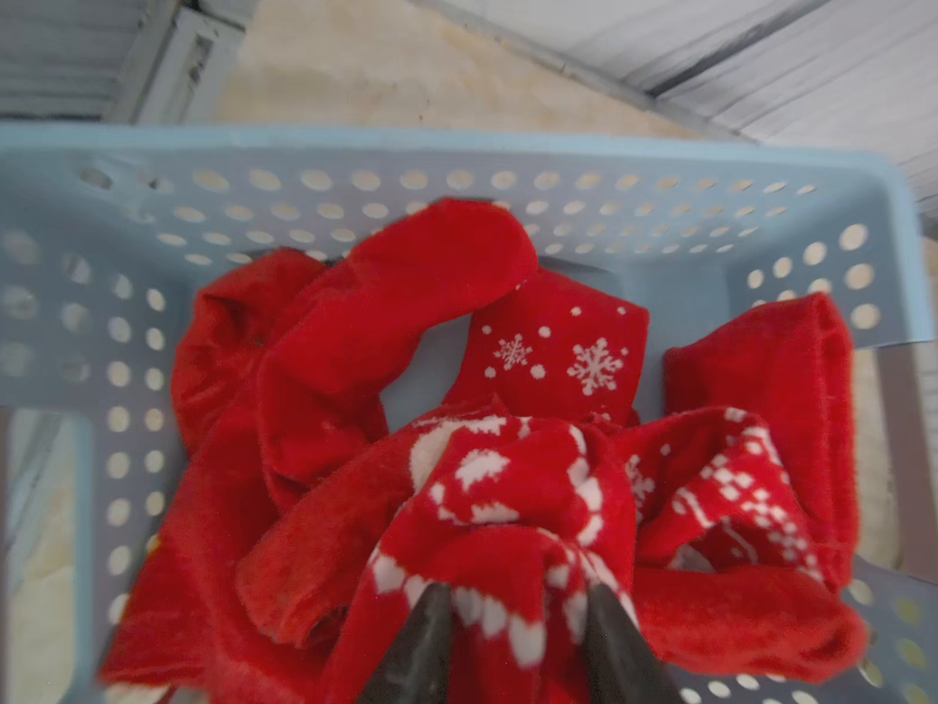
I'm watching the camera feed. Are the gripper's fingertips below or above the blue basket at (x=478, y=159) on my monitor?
below
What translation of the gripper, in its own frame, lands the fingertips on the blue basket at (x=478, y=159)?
0.009 metres left, then 0.088 metres up, then 0.078 metres forward
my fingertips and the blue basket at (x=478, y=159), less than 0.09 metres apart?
no
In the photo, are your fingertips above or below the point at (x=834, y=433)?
below
